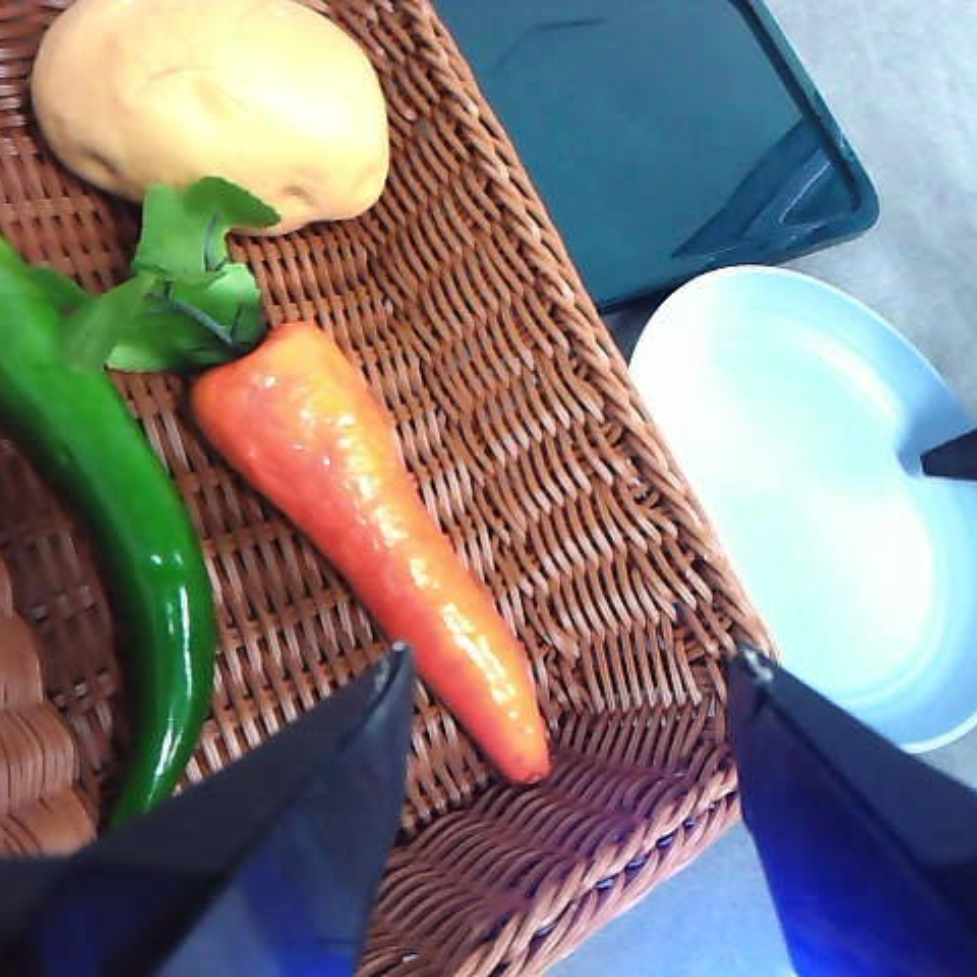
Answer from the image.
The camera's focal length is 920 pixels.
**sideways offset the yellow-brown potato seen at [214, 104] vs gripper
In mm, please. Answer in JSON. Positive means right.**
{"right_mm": -91}

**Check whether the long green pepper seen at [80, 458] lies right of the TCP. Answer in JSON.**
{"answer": false}

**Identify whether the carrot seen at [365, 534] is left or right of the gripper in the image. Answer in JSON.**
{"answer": "left"}

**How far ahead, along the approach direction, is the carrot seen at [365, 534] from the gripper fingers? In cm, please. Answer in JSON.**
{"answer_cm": 10.9}

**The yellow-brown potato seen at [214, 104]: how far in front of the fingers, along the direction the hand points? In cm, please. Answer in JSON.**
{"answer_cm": 14.1}

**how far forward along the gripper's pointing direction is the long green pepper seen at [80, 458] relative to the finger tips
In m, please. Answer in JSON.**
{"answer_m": 0.090}

